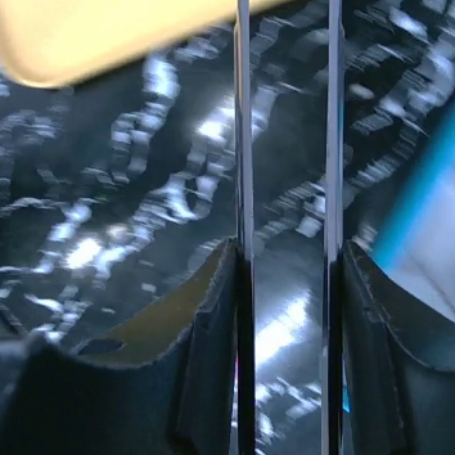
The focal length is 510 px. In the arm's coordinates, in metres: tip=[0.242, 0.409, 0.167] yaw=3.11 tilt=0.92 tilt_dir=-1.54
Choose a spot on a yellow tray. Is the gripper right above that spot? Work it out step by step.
Yellow tray: pixel (72, 0)
Spot straight below the gripper: (315, 230)
Gap right in the picture ≈ -0.148 m
Gap up in the picture ≈ 0.142 m
Picture right, in the arm's axes = (cos(yaw), sin(yaw)) = (cos(3.11), sin(3.11)) = (-1.000, 0.032)
Picture up, in the arm's axes = (-sin(yaw), cos(yaw)) = (-0.032, -1.000)
Move = gap right × picture right + gap up × picture up = -0.148 × (-1.000, 0.032) + 0.142 × (-0.032, -1.000) = (0.143, -0.147) m
Goal = tip + move = (0.242, 0.409) + (0.143, -0.147) = (0.385, 0.262) m
Length of the move = √(0.143² + (-0.147)²) = 0.205 m
Lined up (within 0.02 m)? 0.205 ≥ 0.02, so no
